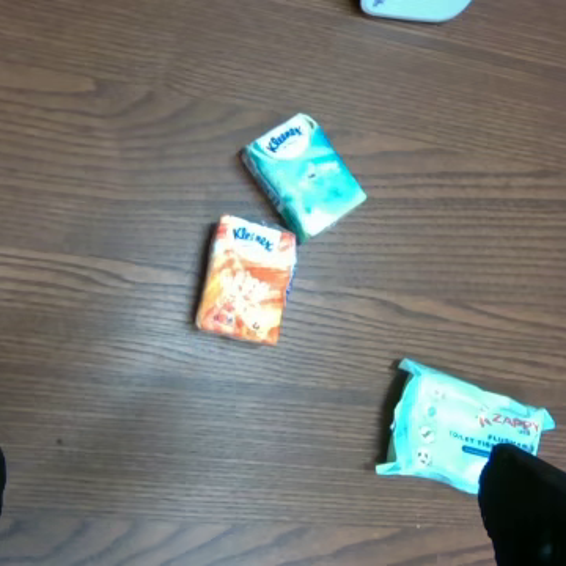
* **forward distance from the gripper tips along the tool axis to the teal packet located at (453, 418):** 7.8 in
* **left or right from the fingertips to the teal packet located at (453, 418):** right
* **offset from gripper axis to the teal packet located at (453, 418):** right 5.7 in, down 6.3 in
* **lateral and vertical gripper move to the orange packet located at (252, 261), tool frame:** right 0.4 in, down 2.2 in
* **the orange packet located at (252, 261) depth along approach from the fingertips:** 8.7 in
